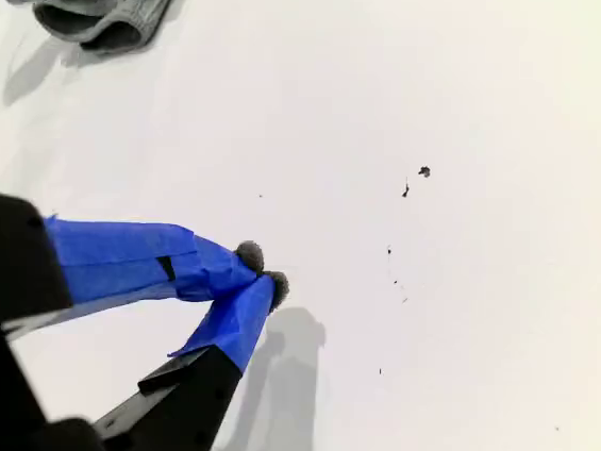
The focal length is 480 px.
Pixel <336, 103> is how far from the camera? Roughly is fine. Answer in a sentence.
It's roughly 187 mm from the lens.
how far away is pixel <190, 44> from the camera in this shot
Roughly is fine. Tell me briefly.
Approximately 261 mm.
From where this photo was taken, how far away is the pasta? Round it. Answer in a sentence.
I don't see any pasta in this image.
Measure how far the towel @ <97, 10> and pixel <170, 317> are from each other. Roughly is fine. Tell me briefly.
Somewhere around 206 mm.
